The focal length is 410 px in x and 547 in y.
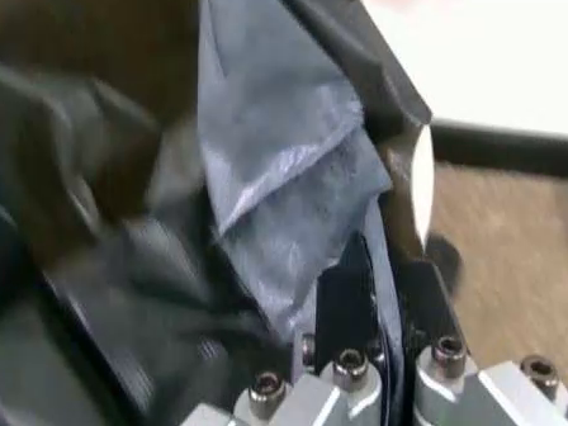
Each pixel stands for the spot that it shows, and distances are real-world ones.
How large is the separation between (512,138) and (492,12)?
0.474 ft

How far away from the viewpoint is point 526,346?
413mm

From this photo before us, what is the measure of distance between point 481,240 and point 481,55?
0.158m

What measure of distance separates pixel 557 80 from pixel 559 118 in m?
0.048

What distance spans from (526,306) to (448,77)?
0.212 meters

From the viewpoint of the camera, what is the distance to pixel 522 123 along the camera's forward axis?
48.3cm

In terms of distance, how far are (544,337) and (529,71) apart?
219 millimetres

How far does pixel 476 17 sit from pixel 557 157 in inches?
7.83

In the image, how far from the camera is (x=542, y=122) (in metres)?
0.476

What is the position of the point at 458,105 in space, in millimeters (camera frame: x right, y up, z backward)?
(208, 96, -483)

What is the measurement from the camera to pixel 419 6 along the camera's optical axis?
0.420 metres

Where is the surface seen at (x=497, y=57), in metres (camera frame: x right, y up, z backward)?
(0.230, 0.126, -0.433)

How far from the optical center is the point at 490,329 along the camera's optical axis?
16.70 inches

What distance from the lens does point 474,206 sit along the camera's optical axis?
1.625ft

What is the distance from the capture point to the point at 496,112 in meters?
0.478

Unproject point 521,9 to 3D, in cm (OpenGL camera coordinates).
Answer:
(23.5, 15.2, -39.8)

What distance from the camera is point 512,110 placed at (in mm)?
472

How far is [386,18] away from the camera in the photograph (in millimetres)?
437
